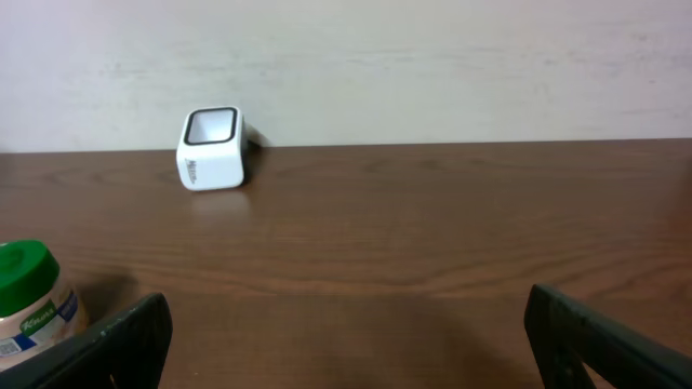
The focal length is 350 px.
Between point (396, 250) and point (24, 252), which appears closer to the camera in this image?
point (24, 252)

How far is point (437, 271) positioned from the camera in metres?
0.343

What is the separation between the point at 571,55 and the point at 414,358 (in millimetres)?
517

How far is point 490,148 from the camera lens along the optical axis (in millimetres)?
578

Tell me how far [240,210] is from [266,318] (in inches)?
7.33

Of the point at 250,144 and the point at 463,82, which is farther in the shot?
the point at 250,144

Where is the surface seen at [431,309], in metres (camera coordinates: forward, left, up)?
(0.303, -0.077, -0.101)

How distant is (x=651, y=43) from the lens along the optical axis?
51.5 cm

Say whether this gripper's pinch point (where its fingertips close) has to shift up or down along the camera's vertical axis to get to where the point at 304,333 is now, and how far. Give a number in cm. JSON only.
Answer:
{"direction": "down", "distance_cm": 8.1}

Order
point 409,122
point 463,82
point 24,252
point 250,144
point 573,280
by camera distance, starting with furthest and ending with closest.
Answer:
point 250,144 → point 409,122 → point 463,82 → point 573,280 → point 24,252

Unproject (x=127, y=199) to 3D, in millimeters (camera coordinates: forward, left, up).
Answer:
(493, 305, -9)

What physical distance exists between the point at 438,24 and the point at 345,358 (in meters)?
0.471

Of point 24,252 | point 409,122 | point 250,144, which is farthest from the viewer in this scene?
point 250,144

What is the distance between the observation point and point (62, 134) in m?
0.651

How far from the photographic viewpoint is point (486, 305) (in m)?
0.305

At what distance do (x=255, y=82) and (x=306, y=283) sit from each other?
1.227 feet

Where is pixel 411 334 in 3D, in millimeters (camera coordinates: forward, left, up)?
(282, -55, -114)

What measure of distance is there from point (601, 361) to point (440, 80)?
53.9 cm

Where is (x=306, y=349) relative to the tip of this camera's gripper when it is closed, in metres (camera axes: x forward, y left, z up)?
(0.181, 0.028, -0.089)

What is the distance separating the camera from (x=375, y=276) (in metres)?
0.341

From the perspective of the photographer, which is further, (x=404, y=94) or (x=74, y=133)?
(x=74, y=133)

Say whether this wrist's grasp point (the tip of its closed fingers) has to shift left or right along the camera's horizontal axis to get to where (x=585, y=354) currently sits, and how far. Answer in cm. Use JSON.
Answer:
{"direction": "right", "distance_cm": 5.3}

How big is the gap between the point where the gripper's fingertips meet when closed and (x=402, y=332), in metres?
0.211

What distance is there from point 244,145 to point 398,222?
9.92 inches

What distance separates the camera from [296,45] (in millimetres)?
541

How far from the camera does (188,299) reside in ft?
1.072

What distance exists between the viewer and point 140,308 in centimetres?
8.0
